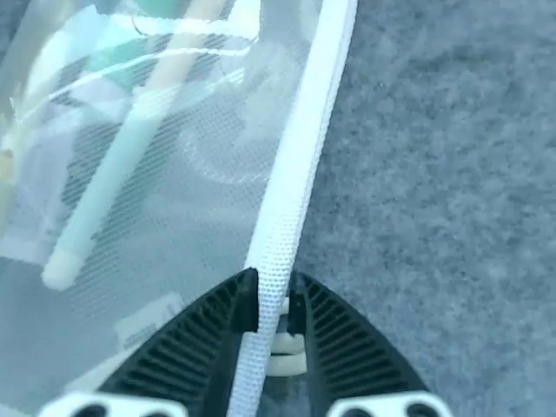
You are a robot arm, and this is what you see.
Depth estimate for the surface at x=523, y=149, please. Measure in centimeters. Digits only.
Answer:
14.0
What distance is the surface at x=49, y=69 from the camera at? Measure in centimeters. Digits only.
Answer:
16.5
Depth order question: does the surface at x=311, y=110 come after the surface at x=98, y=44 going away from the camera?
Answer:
Nope.
